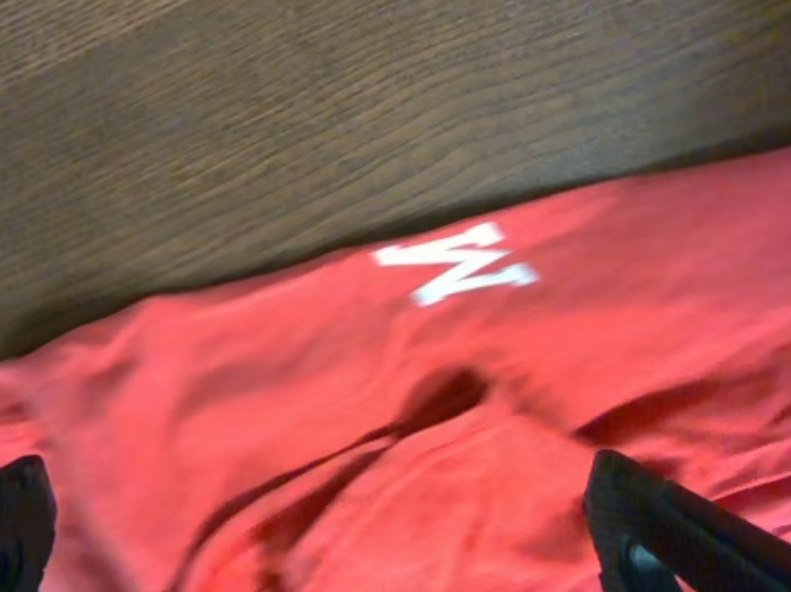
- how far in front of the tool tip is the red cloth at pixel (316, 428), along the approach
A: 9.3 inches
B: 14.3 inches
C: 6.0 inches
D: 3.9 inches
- D
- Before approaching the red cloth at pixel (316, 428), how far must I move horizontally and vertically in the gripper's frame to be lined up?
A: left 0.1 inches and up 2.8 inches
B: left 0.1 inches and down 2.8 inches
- B
